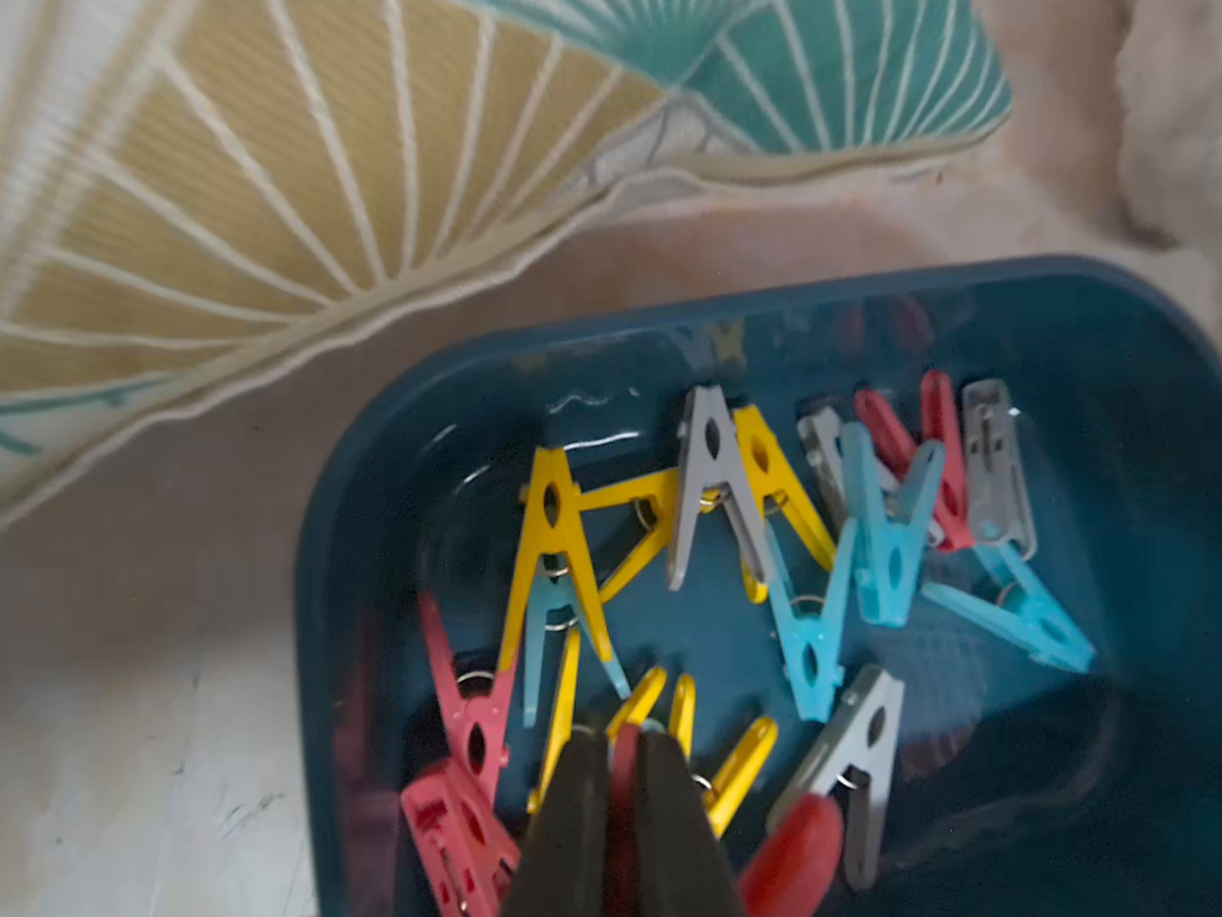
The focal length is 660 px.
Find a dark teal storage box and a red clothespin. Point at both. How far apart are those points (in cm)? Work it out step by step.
Dark teal storage box: at (1132, 842), depth ≈ 19.2 cm
Red clothespin: at (471, 716), depth ≈ 17.9 cm
Gap in the image plane ≈ 19.4 cm
Depth gap = 19.2 - 17.9 = 1.3 cm
Straight-line distance = √(gap in the image plane² + depth gap²) = √(19.4² + 1.3²) = 19.4 cm
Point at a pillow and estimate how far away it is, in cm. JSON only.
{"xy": [137, 97], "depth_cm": 8.7}
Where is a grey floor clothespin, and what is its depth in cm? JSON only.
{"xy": [851, 757], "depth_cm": 19.4}
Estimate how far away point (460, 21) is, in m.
0.100
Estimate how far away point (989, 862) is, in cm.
19.7
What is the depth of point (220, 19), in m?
0.088
